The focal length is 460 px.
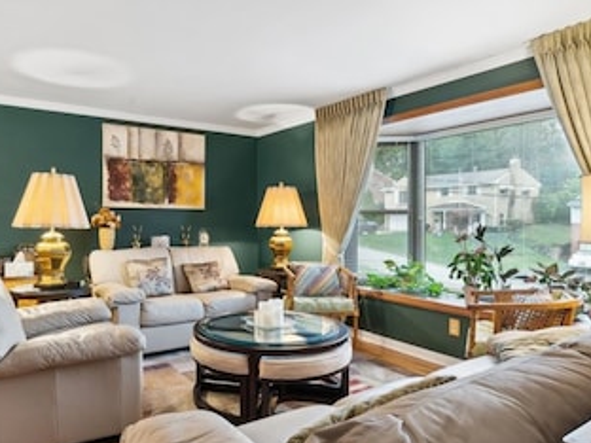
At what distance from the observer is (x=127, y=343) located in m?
2.25

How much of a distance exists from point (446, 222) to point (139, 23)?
3169 mm

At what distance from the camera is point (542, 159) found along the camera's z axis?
12.5ft

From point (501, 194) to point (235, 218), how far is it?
3045 mm

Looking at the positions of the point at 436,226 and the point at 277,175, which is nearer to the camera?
the point at 436,226

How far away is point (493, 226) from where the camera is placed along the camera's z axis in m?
4.14

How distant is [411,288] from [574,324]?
1.43m

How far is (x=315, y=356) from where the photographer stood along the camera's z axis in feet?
8.20

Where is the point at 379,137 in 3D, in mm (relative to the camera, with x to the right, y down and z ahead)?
(784, -822, 4601)

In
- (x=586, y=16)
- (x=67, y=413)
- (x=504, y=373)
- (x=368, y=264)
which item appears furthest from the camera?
(x=368, y=264)

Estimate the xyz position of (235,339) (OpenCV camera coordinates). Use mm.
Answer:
(-347, 656, 2529)

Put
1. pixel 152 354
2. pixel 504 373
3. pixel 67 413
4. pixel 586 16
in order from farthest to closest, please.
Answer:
pixel 152 354
pixel 586 16
pixel 67 413
pixel 504 373

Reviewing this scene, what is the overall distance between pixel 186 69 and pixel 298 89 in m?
1.11

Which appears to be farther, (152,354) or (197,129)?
(197,129)

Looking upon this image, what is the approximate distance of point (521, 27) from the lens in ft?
9.85

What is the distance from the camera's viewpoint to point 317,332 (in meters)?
2.78

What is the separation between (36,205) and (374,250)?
3.21 metres

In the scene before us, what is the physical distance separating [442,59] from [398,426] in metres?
3.31

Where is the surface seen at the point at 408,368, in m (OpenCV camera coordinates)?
(0.87, 1.17, 3.81)

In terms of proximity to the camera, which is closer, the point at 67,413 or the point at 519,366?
the point at 519,366

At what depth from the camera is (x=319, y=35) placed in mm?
2992

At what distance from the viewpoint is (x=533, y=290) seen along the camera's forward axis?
3.39 m

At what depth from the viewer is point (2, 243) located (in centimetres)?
420
